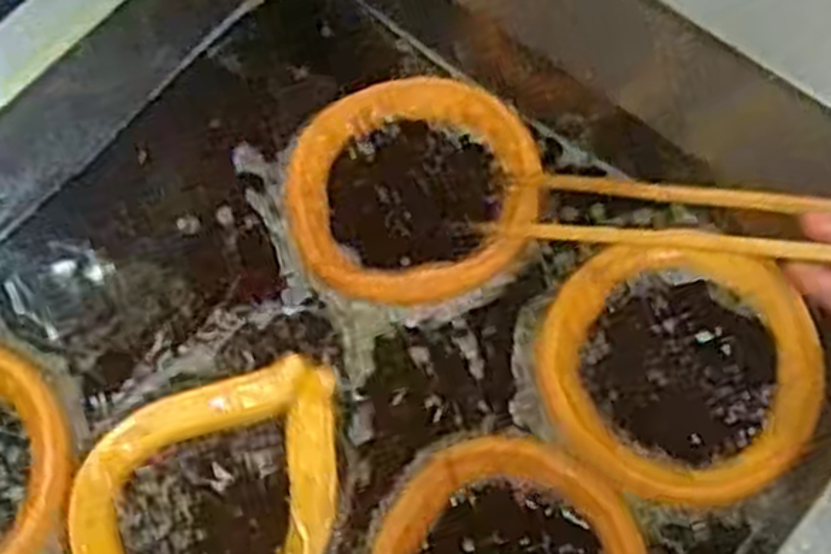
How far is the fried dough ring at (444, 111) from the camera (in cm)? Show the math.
Opposite edges: (283, 186), (543, 186)
Actual size ≈ 16.5 cm
Size in the image = 543 − 283 = 260 px
Focal length ≈ 1100 px
Distance from the camera = focal length × actual size ÷ size in the image = 1100 × 16.5 ÷ 260 = 69.8 cm
